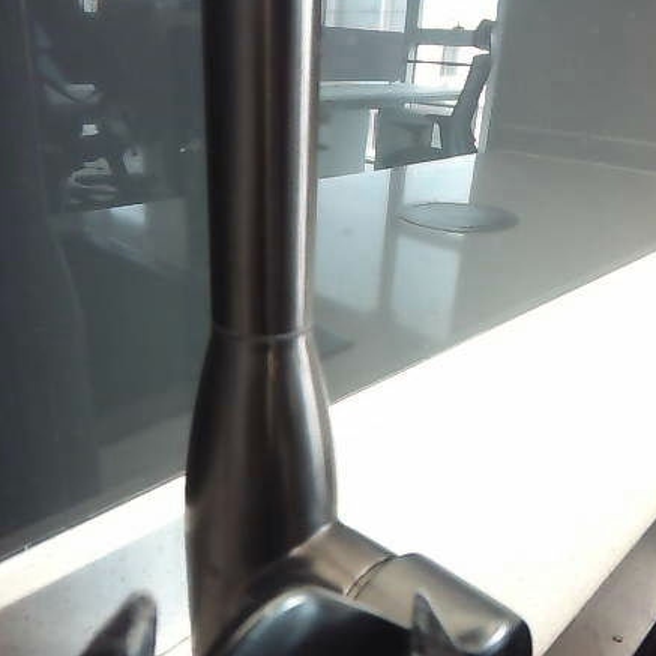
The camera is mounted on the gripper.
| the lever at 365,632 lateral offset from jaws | right by 1.2cm |
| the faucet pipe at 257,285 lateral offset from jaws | left by 1.2cm |
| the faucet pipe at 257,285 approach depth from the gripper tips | 7.8cm |
